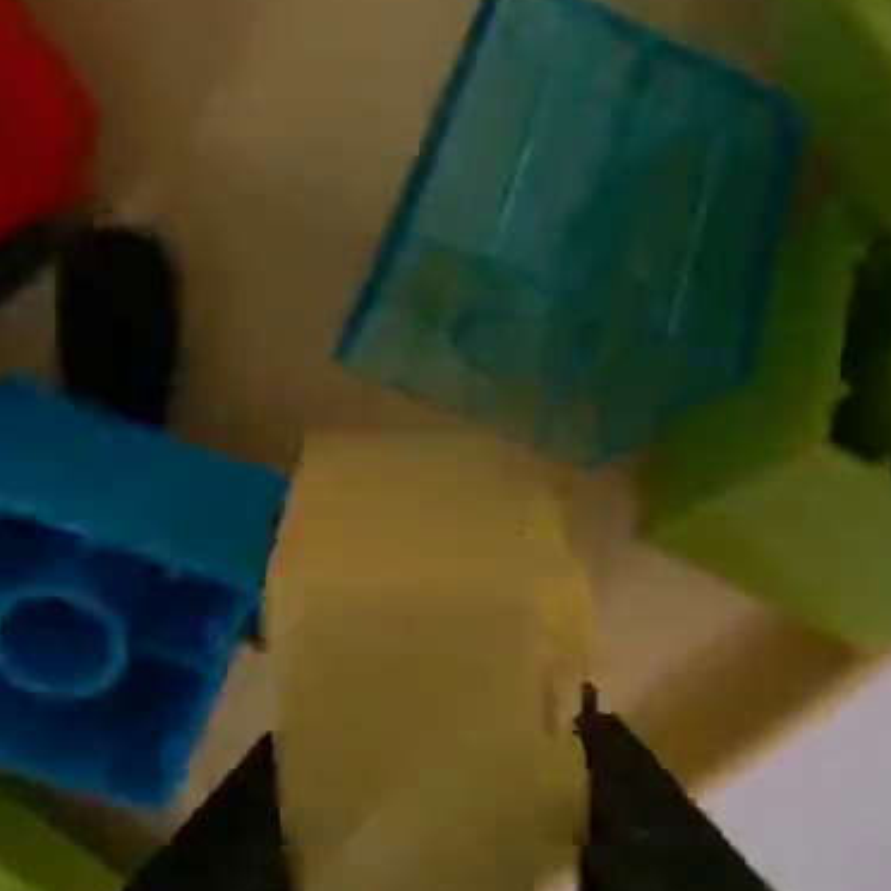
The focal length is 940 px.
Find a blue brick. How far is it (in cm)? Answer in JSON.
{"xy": [61, 590], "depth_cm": 8.5}
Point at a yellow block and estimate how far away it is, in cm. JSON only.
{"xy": [434, 652], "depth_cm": 6.8}
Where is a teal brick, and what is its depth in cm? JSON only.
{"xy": [573, 209], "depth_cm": 8.4}
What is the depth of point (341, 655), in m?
0.067
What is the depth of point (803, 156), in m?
0.087
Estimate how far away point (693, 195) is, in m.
0.085
